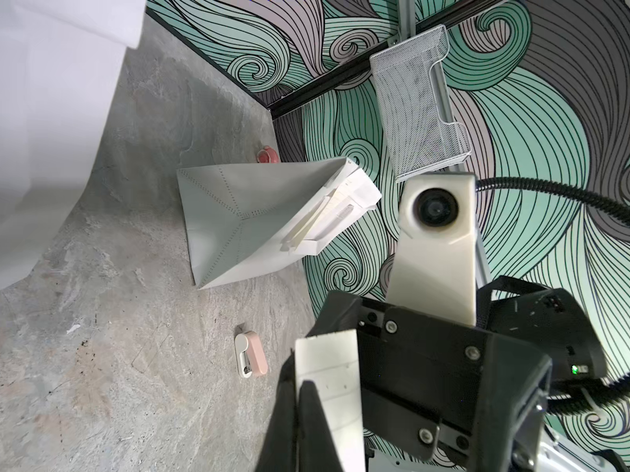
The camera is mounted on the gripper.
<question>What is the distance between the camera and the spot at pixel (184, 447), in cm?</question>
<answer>29.5 cm.</answer>
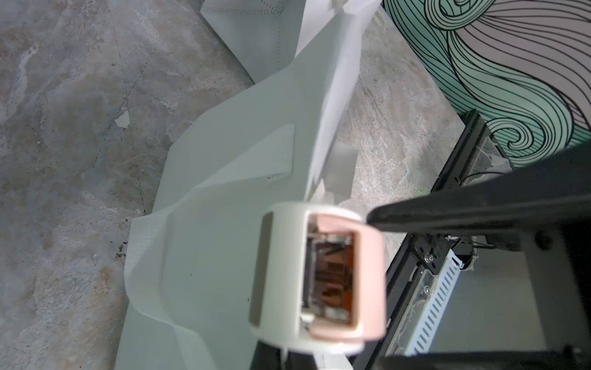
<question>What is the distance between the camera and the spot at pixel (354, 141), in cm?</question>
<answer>42.4 cm.</answer>
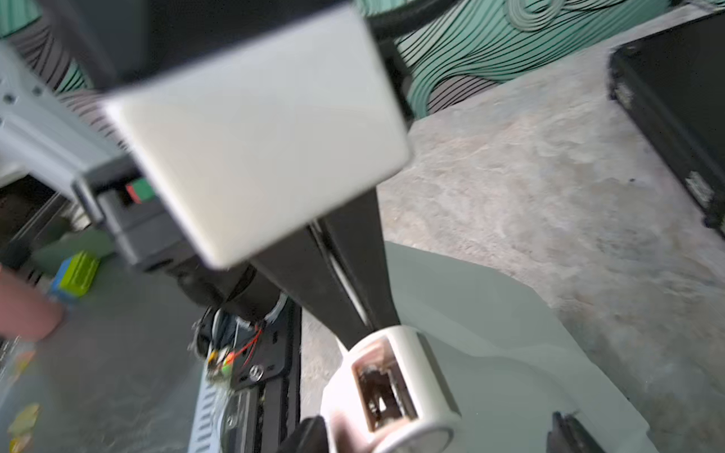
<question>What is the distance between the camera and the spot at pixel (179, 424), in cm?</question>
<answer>47.8 cm.</answer>
